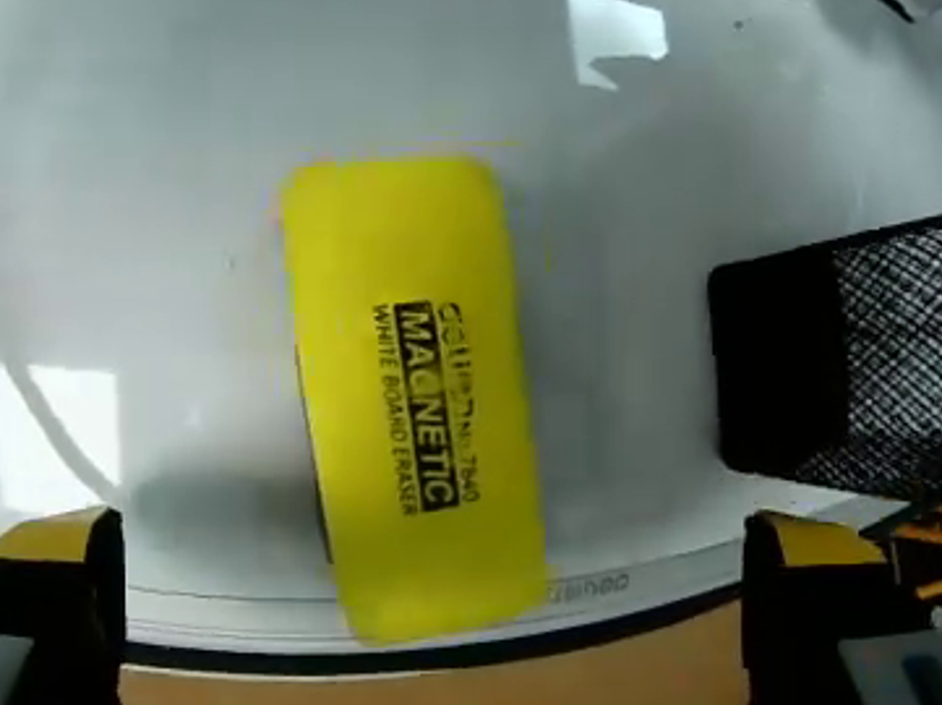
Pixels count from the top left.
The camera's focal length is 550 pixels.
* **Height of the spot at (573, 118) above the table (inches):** 0.0
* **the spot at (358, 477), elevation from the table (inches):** 1.0
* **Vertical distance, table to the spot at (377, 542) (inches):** 1.0
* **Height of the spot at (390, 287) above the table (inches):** 1.1
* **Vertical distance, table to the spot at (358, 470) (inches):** 1.0
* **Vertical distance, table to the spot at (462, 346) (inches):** 1.1
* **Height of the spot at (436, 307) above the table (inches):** 1.1
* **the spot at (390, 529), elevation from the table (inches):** 1.0
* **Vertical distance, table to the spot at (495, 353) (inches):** 1.1
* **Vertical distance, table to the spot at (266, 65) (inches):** 0.0
